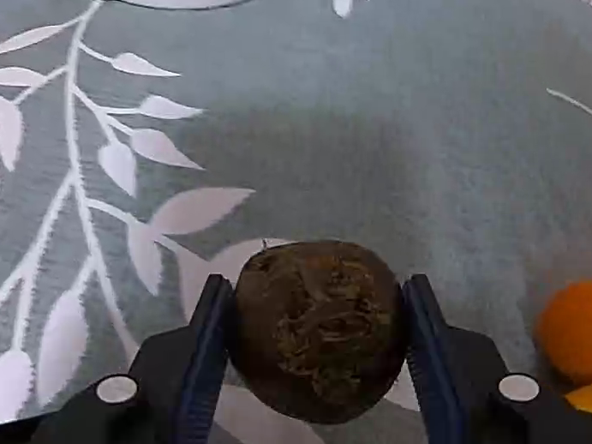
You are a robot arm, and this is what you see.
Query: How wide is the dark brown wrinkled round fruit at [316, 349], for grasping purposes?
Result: 35 millimeters or so.
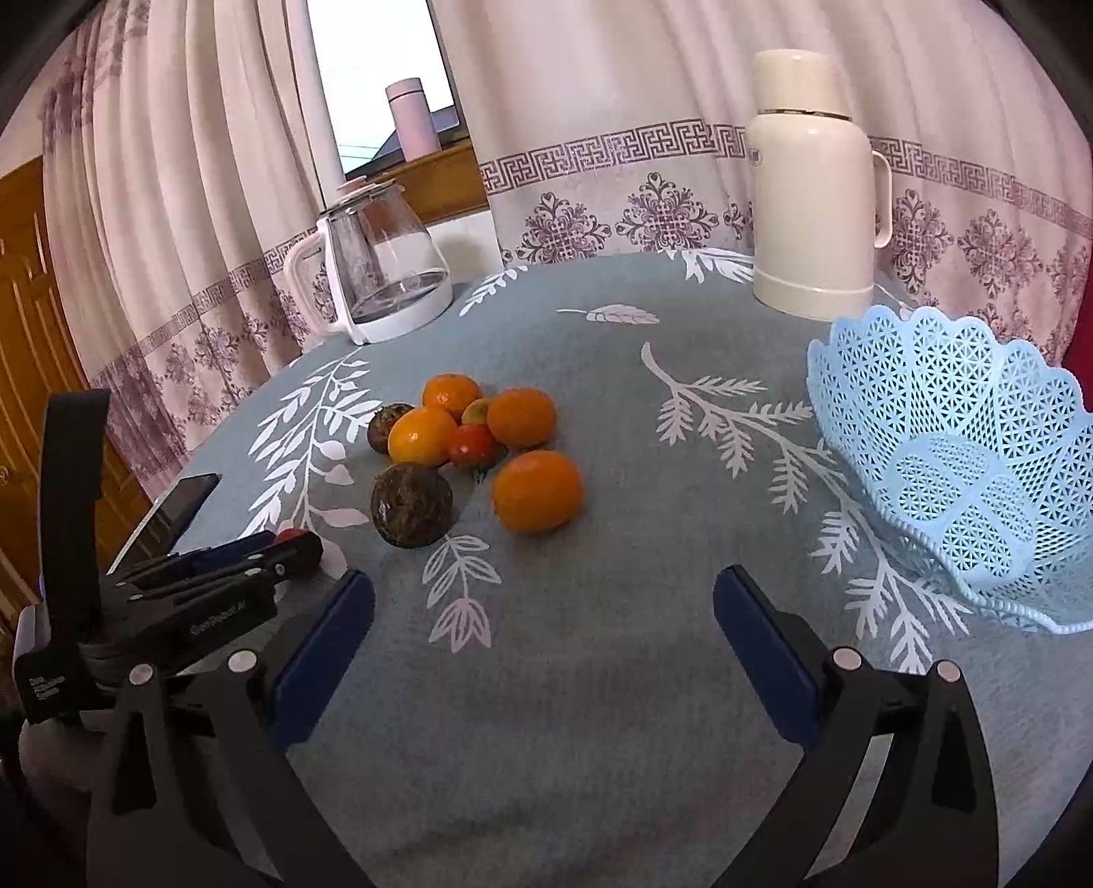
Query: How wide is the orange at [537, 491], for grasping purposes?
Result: 41 millimeters or so.
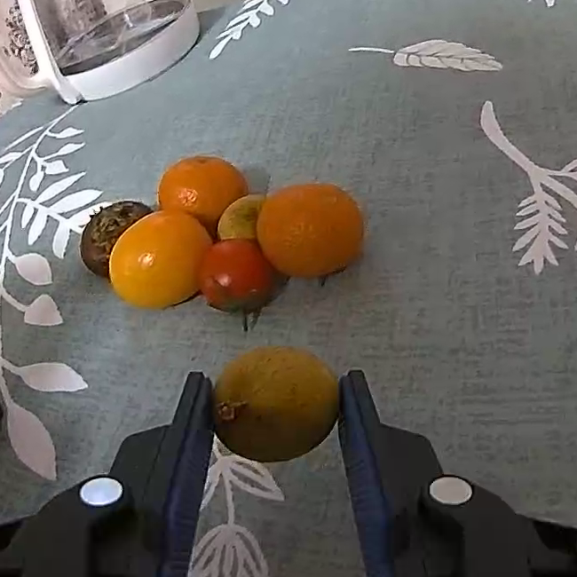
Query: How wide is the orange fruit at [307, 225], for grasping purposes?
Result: 39 millimeters or so.
